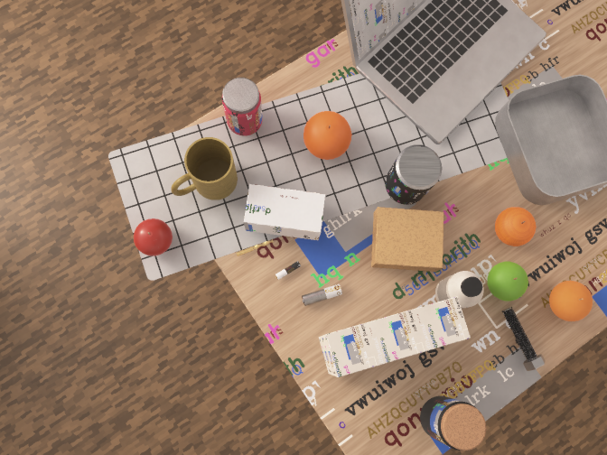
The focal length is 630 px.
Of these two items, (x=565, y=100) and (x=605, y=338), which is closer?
(x=565, y=100)

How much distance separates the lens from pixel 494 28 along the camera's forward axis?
1148mm

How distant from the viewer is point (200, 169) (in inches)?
42.62

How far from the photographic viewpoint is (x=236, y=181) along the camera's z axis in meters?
1.070

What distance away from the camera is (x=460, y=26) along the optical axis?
1144 millimetres

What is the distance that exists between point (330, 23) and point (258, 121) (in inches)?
38.90

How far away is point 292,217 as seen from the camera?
39.51 inches

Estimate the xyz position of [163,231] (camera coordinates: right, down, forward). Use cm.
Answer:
(-22.1, 0.6, 101.5)

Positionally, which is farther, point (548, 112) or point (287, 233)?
point (548, 112)

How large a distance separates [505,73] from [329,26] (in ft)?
2.992

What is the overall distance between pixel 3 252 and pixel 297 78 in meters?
1.077

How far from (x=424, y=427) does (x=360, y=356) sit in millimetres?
215

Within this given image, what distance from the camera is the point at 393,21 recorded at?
1115mm

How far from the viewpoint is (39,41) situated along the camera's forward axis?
188.3 cm

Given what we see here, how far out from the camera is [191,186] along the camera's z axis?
1049 mm

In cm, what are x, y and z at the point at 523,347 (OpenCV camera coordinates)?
(36.3, 19.8, 103.2)

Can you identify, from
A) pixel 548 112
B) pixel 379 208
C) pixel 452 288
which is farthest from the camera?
pixel 548 112
